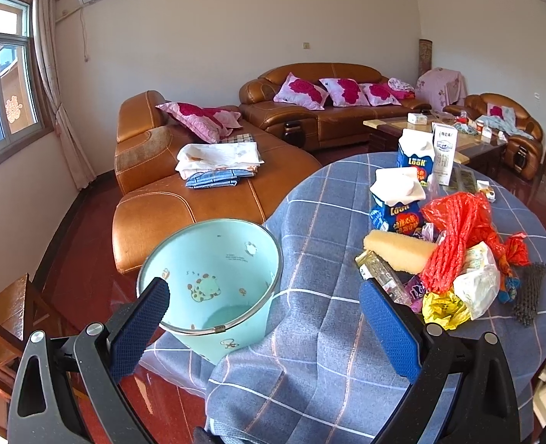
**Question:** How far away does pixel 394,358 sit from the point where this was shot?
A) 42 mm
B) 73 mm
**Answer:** B

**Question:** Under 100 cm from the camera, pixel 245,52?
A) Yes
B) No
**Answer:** B

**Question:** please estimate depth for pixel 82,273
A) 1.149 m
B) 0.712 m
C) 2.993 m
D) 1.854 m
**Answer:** A

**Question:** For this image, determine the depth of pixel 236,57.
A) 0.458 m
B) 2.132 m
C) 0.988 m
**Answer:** B

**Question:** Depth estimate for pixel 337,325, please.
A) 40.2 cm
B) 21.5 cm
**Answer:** B

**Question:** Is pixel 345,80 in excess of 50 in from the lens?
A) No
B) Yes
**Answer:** B

